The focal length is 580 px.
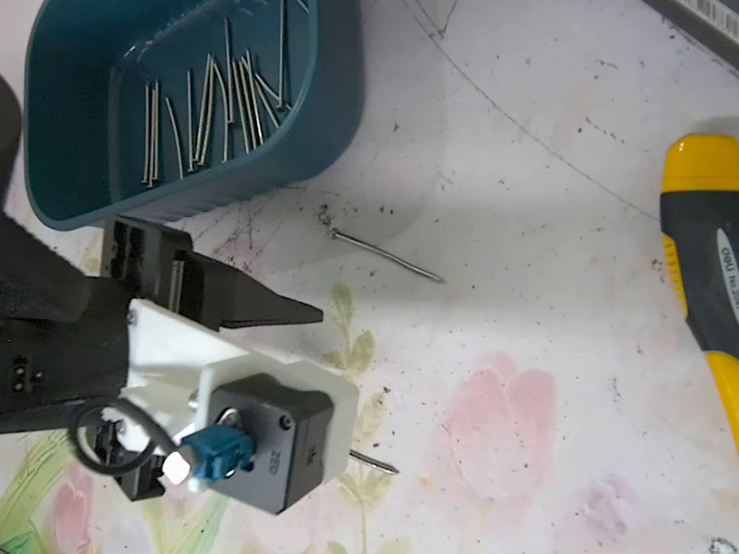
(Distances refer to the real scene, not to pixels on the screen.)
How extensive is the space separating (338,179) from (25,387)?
203 millimetres

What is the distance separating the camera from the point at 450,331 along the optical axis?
0.300 meters

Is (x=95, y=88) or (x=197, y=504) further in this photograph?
(x=95, y=88)

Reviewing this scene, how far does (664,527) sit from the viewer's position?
0.239m

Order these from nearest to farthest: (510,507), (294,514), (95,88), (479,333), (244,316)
1. (244,316)
2. (510,507)
3. (479,333)
4. (294,514)
5. (95,88)

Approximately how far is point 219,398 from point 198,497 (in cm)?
22.7

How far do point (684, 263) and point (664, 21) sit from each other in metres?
0.108

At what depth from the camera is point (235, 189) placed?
0.342m

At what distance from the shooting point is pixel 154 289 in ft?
0.731

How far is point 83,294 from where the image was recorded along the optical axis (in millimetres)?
202

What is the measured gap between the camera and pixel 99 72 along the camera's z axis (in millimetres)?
447

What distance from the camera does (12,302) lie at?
0.188 m

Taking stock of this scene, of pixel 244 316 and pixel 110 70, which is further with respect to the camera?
pixel 110 70

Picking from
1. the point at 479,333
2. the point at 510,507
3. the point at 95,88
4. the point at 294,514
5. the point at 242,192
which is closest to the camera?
the point at 510,507

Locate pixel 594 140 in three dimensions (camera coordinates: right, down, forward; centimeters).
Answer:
(10.4, -5.8, 27.9)

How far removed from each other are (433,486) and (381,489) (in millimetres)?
31

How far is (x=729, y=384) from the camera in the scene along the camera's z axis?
0.223m

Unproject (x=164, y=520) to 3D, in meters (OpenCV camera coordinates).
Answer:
(-0.142, 0.157, 0.381)

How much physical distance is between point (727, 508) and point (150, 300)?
0.244m

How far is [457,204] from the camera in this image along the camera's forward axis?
0.309 m

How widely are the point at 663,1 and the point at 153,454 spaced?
0.270 m

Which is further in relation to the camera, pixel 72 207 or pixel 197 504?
pixel 72 207

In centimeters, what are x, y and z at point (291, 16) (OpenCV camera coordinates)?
(-5.0, -15.1, 38.0)
